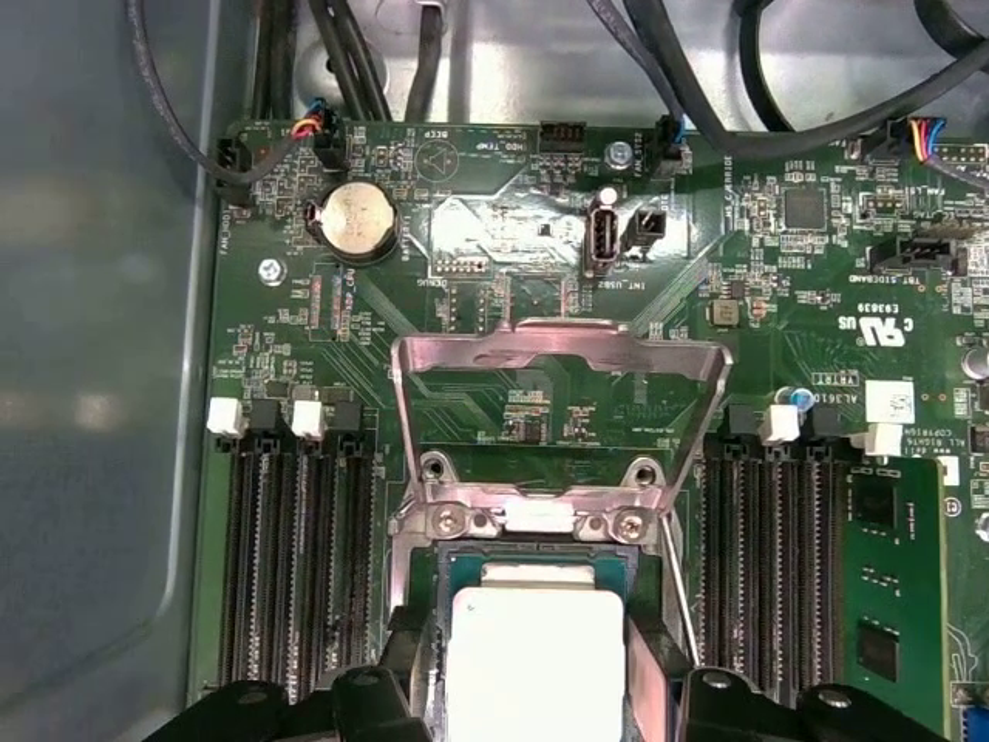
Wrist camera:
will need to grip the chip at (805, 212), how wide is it About 1.1 centimeters.
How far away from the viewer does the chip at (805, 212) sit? About 16.8 centimeters.
